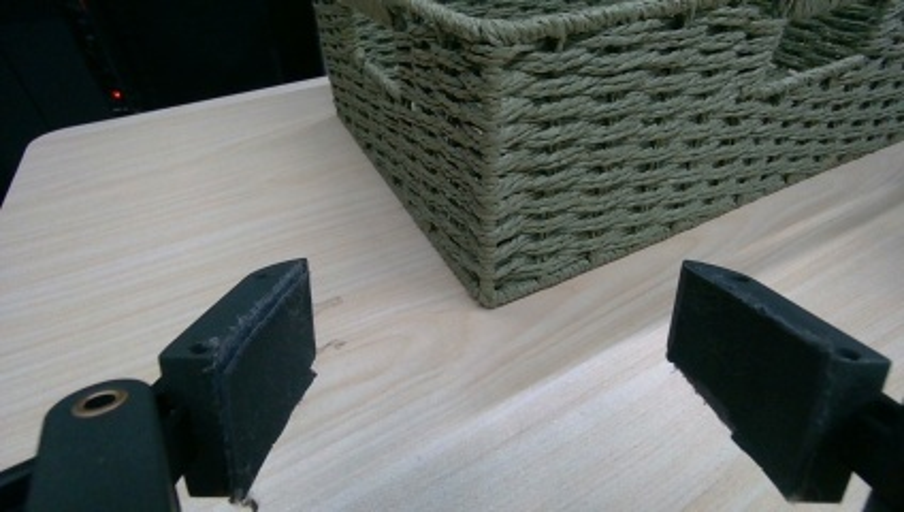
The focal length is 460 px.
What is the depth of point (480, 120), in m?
0.17
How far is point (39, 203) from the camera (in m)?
0.31
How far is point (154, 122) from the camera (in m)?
0.39
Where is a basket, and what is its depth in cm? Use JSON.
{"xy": [598, 139], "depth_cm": 19.3}
